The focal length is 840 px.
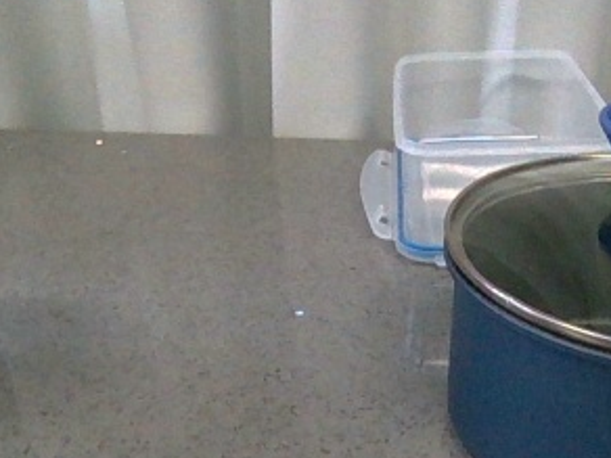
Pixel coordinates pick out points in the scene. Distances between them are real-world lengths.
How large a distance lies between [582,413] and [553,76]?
0.438 m

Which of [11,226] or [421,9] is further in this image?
[421,9]

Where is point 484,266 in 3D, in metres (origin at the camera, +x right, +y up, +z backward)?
(0.065, -0.014, -0.301)

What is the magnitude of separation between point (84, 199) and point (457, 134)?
0.955 feet

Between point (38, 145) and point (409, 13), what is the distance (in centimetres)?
31.9

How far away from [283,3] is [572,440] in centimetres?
47.0

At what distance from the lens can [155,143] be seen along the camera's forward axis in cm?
71.4

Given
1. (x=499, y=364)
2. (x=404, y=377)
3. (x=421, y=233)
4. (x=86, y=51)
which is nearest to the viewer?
(x=499, y=364)

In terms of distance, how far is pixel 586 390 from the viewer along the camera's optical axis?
26.7 cm

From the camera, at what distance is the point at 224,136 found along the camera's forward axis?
2.361ft

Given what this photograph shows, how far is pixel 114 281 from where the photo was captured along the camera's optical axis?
0.496 m

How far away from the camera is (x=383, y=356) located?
0.410 m

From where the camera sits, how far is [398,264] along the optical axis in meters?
0.500

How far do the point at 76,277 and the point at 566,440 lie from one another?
0.318 metres

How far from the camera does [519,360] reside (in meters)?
0.283

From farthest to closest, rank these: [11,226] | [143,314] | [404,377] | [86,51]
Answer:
[86,51] > [11,226] > [143,314] > [404,377]

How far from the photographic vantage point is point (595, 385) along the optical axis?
26.4 centimetres

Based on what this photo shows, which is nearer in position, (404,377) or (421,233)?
(404,377)

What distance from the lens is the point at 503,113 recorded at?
67.9 cm

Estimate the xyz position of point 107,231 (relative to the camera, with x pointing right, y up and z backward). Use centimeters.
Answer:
(-12.8, -0.3, -55.8)

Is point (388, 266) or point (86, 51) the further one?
point (86, 51)

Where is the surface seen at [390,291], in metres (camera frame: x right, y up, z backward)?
(0.048, -0.036, -0.471)

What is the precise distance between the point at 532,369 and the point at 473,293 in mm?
34
